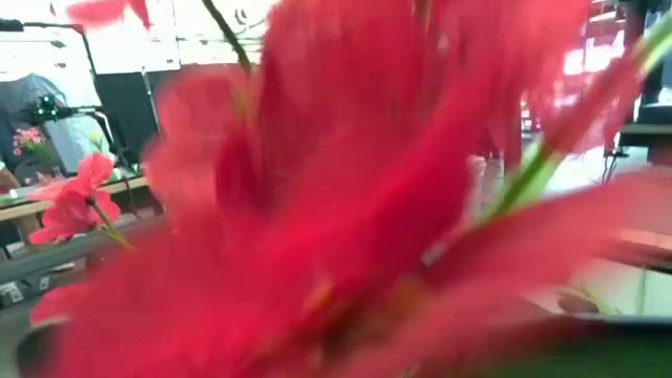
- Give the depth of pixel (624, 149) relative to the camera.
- roughly 1.06 m
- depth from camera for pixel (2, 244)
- roughly 2.00 m
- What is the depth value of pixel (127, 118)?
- roughly 2.58 m
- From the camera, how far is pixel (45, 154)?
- roughly 2.15 m
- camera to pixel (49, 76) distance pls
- roughly 2.32 m
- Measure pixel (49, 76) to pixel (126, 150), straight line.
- roughly 0.66 m
